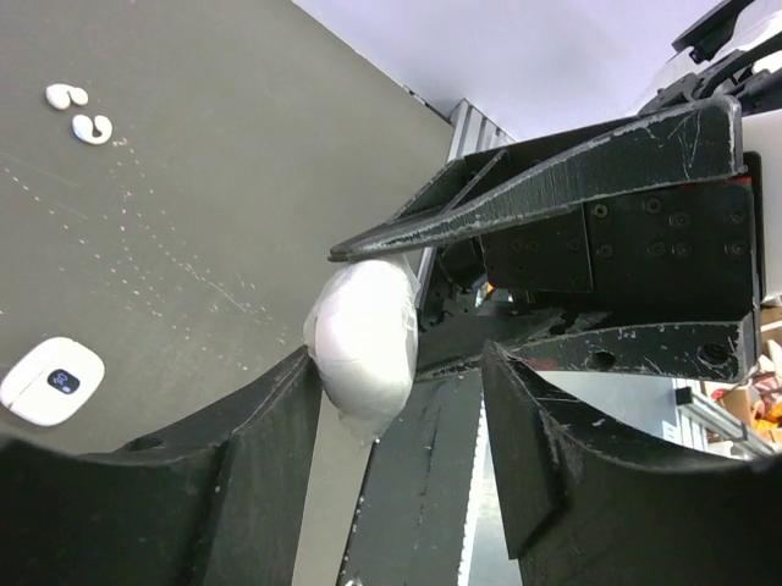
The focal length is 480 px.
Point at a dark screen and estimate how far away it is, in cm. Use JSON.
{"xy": [51, 381], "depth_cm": 29.8}
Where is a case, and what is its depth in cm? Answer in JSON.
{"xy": [363, 336], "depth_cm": 11.8}
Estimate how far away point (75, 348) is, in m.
0.314
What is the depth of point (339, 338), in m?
0.119
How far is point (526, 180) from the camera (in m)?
0.147
